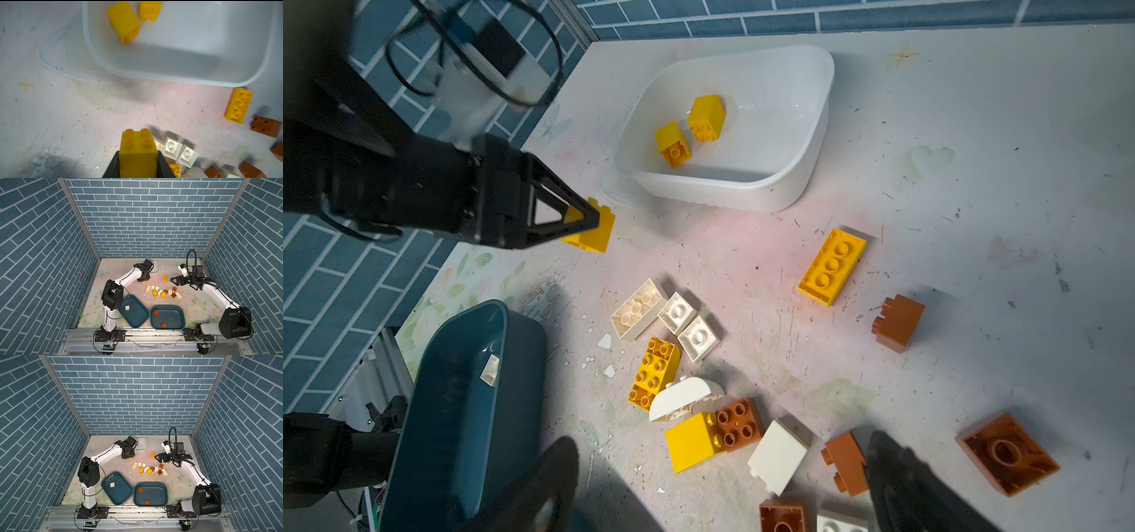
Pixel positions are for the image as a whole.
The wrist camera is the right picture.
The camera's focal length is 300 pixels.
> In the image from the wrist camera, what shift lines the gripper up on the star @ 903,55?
211 mm to the right, then 144 mm up
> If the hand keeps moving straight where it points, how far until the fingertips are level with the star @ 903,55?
roughly 335 mm
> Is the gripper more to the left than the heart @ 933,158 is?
yes
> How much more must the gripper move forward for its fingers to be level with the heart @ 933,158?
roughly 233 mm
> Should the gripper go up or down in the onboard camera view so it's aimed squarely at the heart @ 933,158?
up
